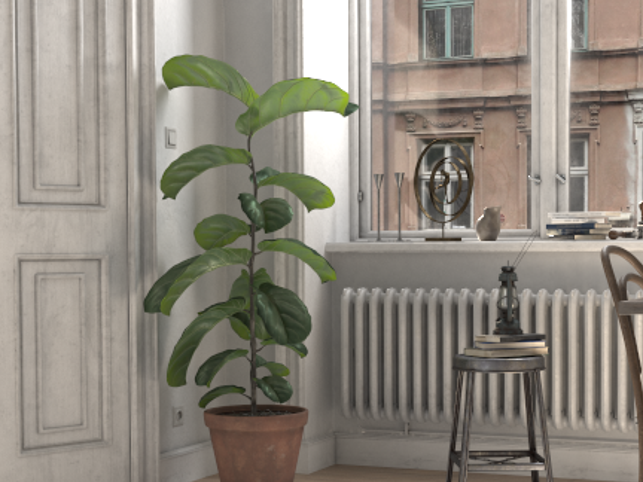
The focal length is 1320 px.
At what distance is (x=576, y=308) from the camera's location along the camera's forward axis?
500 cm

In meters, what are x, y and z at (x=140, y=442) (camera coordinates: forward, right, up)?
(4.90, -0.67, -0.75)

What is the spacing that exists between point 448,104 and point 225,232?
1.21 metres

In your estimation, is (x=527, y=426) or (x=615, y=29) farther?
(x=615, y=29)

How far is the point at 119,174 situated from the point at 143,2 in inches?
25.5

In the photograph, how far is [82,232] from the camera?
4.74 m

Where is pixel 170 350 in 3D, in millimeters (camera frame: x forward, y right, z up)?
(5113, -583, -424)

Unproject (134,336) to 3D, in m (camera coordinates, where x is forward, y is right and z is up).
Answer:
(4.87, -0.69, -0.35)

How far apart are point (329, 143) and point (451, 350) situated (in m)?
1.04

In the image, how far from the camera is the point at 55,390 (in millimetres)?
4687

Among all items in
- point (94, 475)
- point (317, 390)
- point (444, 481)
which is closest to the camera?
point (94, 475)

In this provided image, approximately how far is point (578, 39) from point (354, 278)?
4.44 feet

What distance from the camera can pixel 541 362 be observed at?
4685 mm

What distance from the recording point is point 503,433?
5294mm

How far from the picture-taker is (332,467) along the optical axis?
18.0 ft

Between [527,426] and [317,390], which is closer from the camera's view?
[527,426]

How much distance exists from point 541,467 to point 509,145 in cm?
152

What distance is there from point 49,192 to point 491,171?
190cm

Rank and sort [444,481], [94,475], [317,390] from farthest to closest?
1. [317,390]
2. [444,481]
3. [94,475]

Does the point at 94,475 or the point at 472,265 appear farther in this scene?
the point at 472,265

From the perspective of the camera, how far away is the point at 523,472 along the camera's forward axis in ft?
17.2

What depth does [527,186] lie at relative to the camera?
5.50 m

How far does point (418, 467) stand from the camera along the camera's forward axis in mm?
5427
